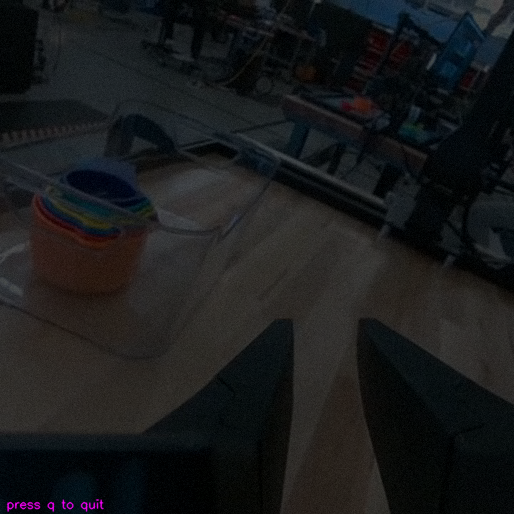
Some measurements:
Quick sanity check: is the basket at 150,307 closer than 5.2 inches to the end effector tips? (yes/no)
no
